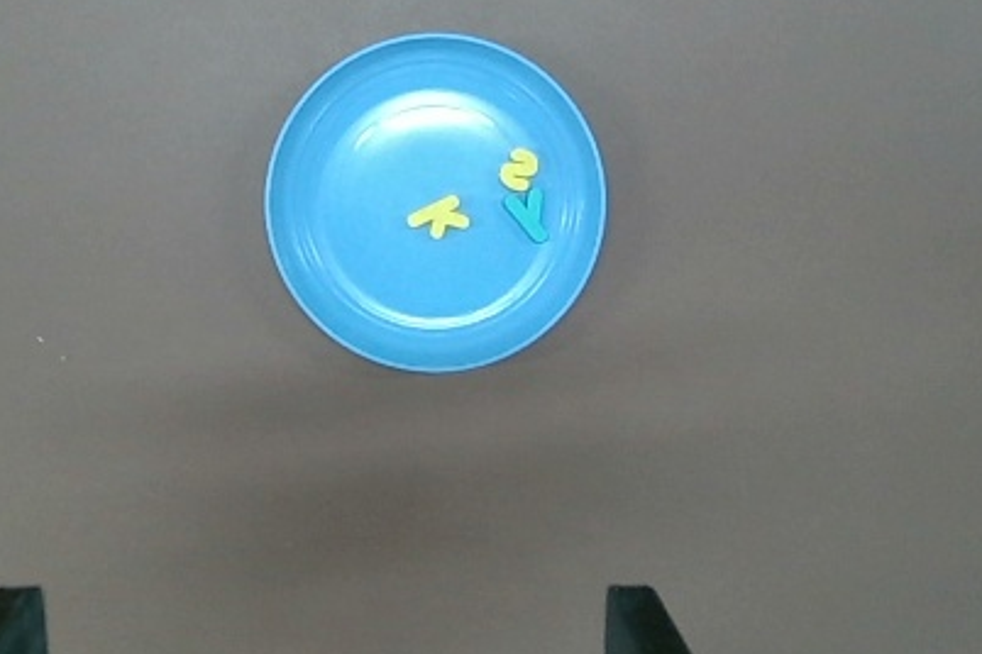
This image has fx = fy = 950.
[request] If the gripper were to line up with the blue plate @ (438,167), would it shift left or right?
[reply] right
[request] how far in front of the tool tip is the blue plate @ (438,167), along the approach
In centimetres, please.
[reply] 40.8
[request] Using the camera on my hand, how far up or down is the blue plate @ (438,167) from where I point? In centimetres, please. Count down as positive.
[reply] -7.6
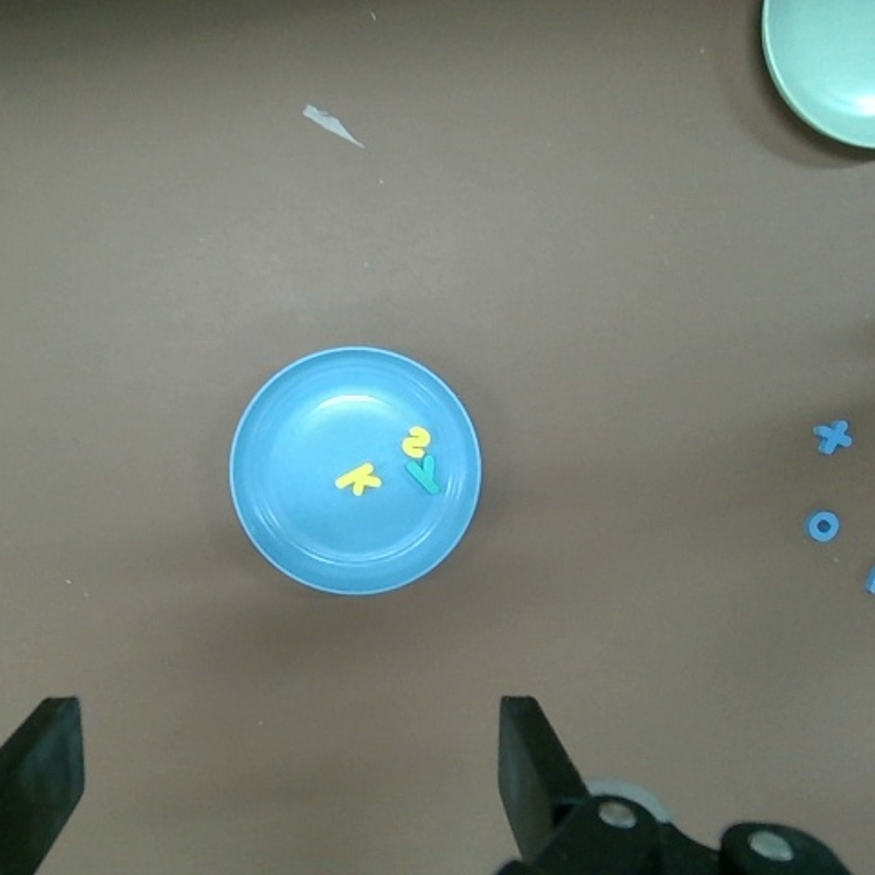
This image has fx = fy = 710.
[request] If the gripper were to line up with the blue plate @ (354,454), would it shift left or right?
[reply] right
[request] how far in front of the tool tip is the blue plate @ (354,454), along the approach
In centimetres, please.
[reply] 41.0
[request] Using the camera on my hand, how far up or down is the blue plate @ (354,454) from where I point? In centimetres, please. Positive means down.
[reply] -1.9
